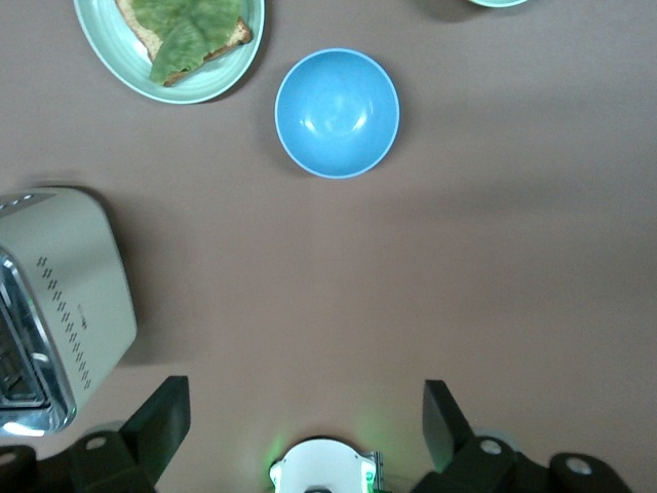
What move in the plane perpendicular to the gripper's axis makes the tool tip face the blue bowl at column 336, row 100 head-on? 1.5 centimetres right and 21.4 centimetres up, roughly.
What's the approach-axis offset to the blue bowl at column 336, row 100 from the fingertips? It's 32.9 centimetres.
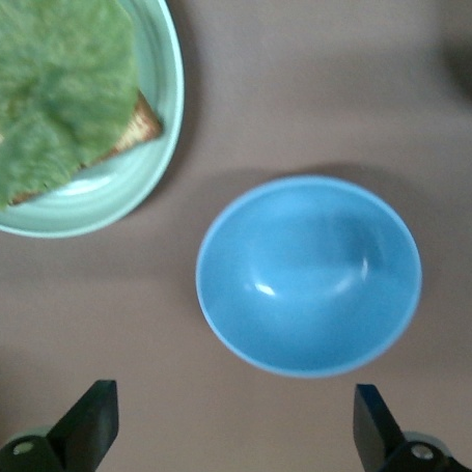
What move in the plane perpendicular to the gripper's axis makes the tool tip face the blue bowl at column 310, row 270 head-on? 4.6 centimetres right and 3.8 centimetres up, roughly.
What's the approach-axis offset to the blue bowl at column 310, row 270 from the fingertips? It's 13.6 centimetres.
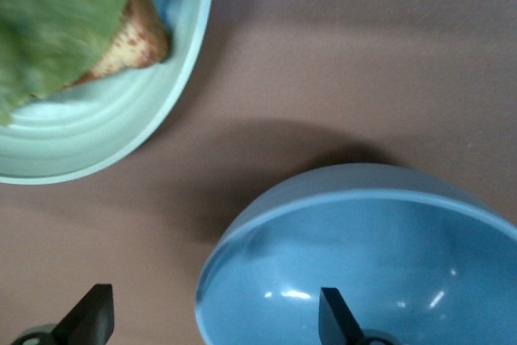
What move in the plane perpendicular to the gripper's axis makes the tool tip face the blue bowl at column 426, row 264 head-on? 10.4 centimetres right and 1.6 centimetres up, roughly.
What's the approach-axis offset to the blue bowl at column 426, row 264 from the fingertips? It's 1.1 centimetres.
